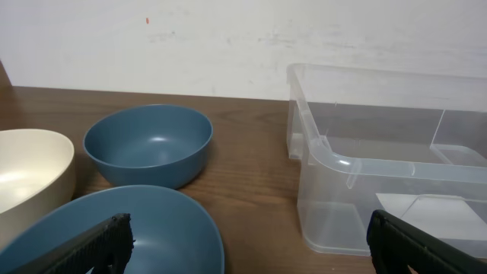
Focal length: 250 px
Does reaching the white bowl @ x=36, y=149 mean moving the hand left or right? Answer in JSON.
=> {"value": "left"}
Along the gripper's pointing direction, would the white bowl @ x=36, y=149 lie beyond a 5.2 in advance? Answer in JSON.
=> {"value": true}
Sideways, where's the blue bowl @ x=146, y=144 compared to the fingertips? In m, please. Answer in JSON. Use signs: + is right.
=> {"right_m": -0.161}
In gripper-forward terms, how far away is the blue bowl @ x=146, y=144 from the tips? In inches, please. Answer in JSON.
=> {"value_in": 11.2}
